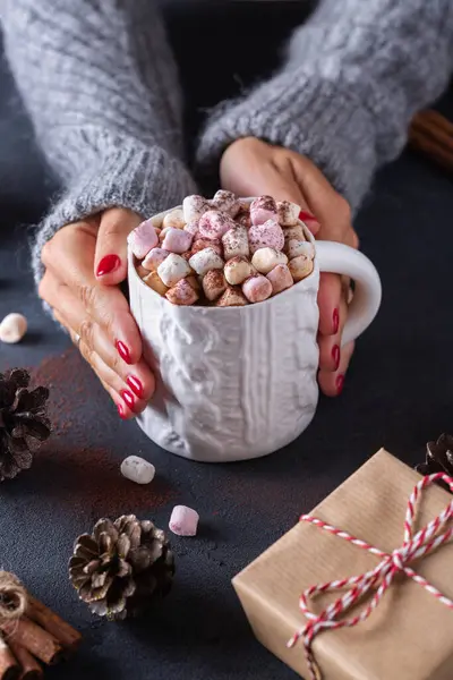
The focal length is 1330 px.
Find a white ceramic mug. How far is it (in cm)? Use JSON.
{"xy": [242, 363], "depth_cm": 58.9}
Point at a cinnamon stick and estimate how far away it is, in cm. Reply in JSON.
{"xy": [52, 623], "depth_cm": 55.7}
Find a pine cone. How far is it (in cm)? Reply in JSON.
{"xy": [121, 567], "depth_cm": 56.3}
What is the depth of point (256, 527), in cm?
61.0
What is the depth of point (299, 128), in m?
0.747
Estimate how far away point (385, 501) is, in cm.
56.4
